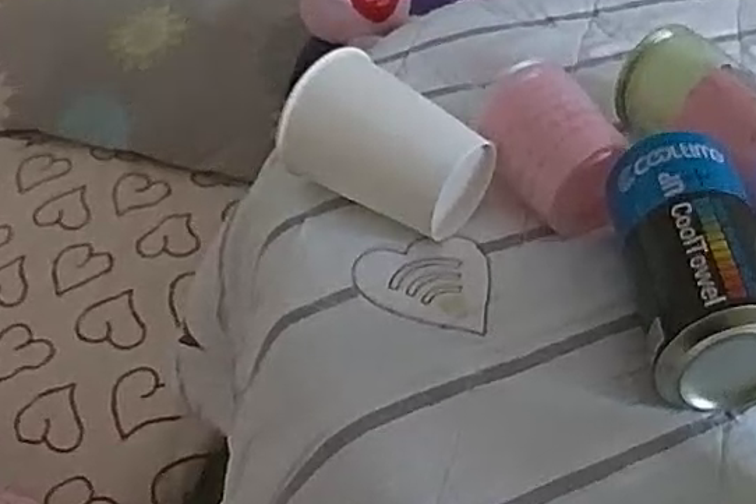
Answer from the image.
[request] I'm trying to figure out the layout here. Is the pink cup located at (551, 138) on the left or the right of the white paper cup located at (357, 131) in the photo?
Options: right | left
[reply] right
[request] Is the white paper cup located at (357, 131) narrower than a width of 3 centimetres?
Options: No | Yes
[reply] No
